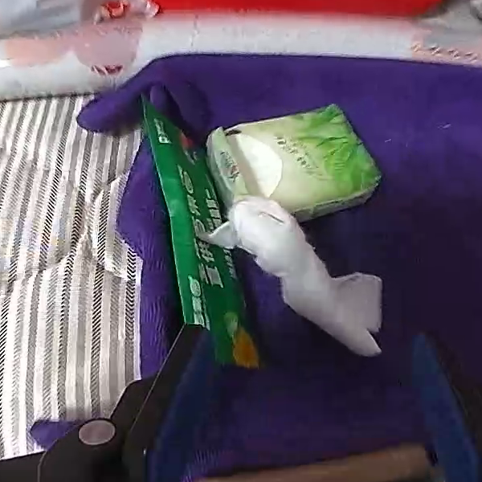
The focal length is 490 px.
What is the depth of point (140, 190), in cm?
20.9
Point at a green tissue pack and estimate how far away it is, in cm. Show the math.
Location: (293, 163)
Opposite edges: (215, 184), (368, 152)
Span in pixels = √((368 - 215)² + (184 - 152)²) = 156 px
True span ≈ 7.9 cm
Distance from the camera = focal length · true span / span in pixels = 490 · 7.9 / 156 = 24.8 cm
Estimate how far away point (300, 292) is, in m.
0.20
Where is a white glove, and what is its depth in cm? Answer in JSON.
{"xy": [313, 272], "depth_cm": 19.7}
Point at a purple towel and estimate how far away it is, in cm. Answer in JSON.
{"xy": [443, 167], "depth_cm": 28.8}
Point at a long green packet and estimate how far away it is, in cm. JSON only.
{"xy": [193, 232], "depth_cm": 19.5}
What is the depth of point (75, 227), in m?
0.23
